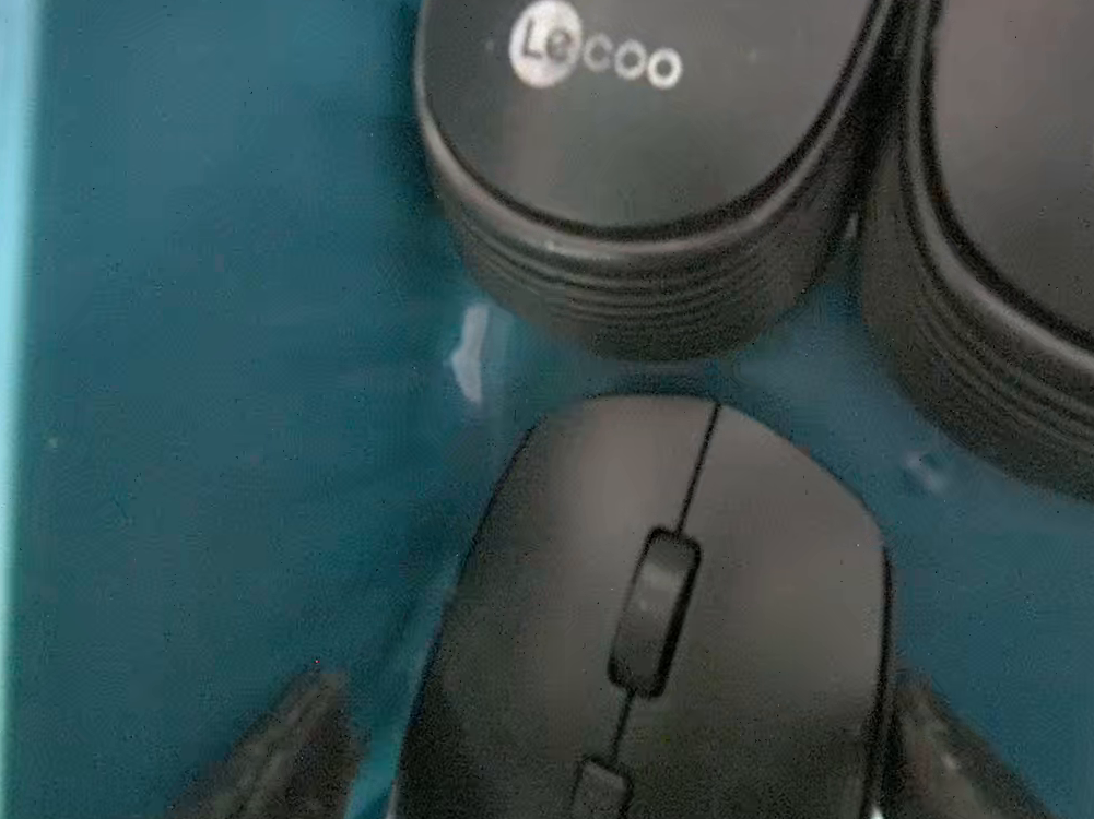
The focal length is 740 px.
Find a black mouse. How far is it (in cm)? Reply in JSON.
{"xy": [646, 683], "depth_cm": 8.9}
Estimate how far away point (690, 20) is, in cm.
8.8
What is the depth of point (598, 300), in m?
0.091
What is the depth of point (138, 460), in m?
0.073
